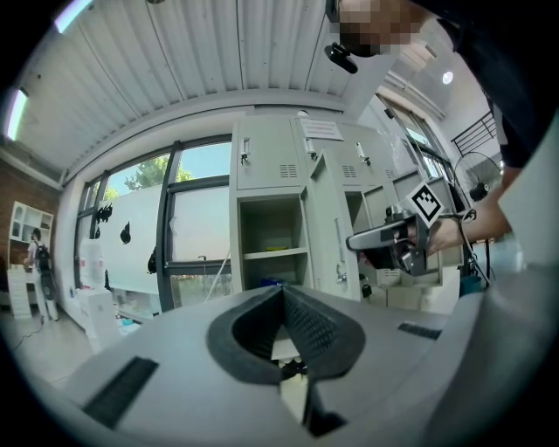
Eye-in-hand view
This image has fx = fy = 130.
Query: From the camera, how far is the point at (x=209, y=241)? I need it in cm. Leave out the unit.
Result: 114
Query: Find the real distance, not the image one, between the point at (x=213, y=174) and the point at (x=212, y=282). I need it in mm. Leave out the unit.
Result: 1115
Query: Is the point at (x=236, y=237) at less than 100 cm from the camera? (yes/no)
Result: yes
